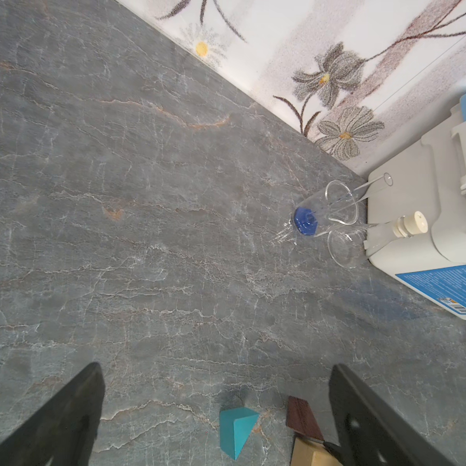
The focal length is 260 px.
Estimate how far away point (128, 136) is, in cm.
30.4
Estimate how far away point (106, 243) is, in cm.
25.9
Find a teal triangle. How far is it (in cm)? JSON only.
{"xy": [239, 419], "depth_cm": 24.0}
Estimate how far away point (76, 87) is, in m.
0.29
